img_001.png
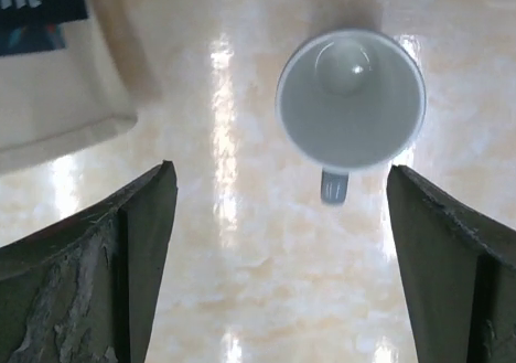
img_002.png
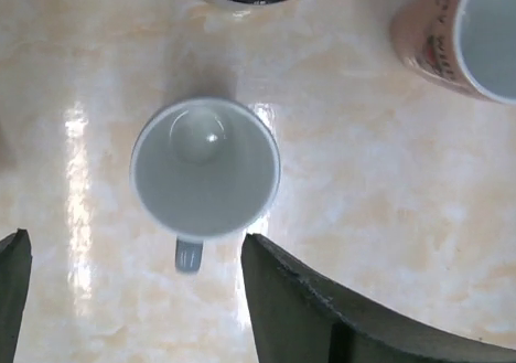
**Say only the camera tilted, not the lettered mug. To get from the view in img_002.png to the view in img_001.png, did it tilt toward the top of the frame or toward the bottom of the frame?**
toward the bottom of the frame

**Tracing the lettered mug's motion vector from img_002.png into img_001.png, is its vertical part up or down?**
up

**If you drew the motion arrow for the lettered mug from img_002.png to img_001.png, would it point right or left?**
right

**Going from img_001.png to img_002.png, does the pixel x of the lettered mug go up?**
no

